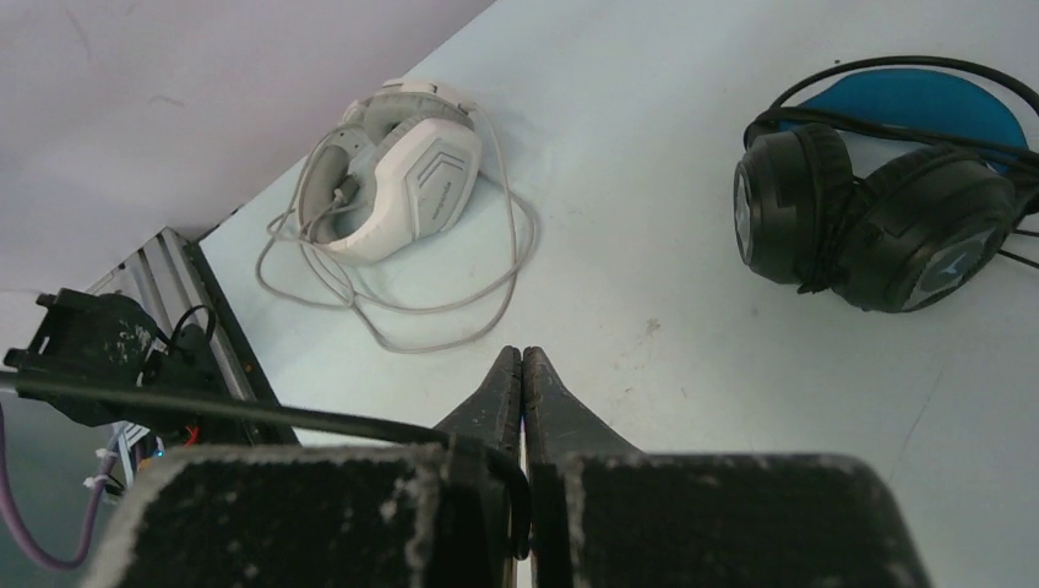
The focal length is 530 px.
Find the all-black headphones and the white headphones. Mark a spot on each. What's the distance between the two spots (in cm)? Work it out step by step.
All-black headphones: at (885, 238), depth ~ 27.8 cm
White headphones: at (387, 178), depth ~ 44.3 cm
Gap across the image ~ 31.5 cm
Depth gap = 44.3 - 27.8 = 16.5 cm
Distance = sqrt(gap across the image**2 + depth gap**2) = sqrt(31.5**2 + 16.5**2) = 35.6 cm
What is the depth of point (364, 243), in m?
0.468
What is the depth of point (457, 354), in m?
0.435
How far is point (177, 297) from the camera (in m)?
0.604
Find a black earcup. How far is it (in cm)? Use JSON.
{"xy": [929, 219], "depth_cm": 26.9}
